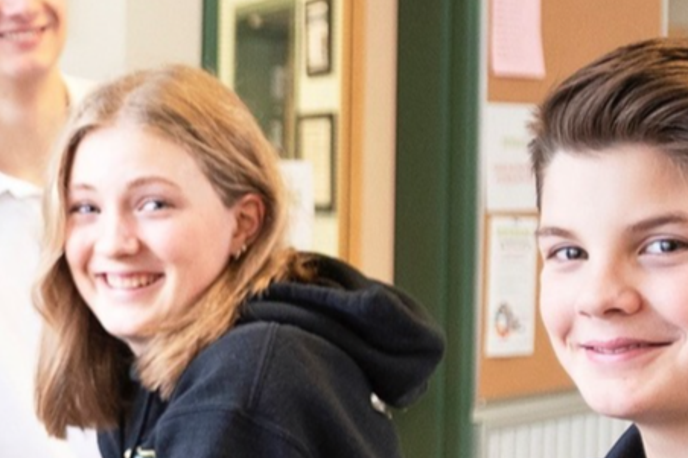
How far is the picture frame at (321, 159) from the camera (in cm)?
437.1
